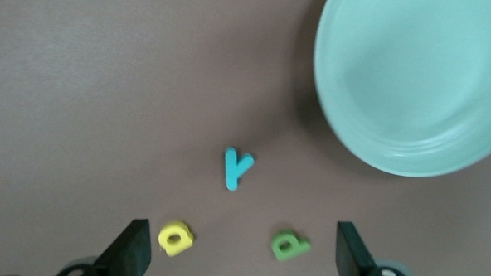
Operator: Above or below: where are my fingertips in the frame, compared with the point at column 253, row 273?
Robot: above
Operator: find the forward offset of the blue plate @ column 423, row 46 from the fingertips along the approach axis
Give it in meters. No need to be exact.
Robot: 0.11
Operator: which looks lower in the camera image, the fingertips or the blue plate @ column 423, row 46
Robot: the fingertips
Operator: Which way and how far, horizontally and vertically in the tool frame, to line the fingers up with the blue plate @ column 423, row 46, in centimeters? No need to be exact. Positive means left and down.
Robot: (-14, -10)
